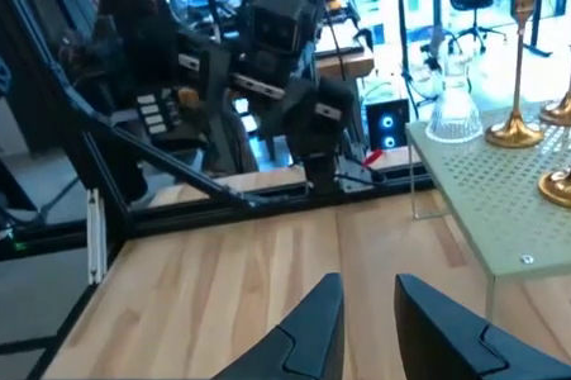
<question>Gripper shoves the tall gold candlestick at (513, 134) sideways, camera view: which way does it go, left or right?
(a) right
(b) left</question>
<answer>a</answer>
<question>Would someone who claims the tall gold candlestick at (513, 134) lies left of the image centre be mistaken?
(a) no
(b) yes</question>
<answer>b</answer>
